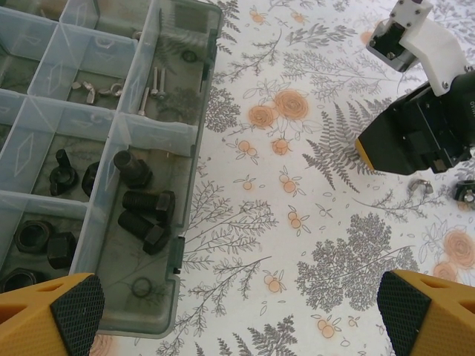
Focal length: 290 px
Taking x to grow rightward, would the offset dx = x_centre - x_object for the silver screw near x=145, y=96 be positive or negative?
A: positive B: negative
A
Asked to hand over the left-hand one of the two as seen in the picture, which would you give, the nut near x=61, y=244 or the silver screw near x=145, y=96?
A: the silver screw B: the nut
B
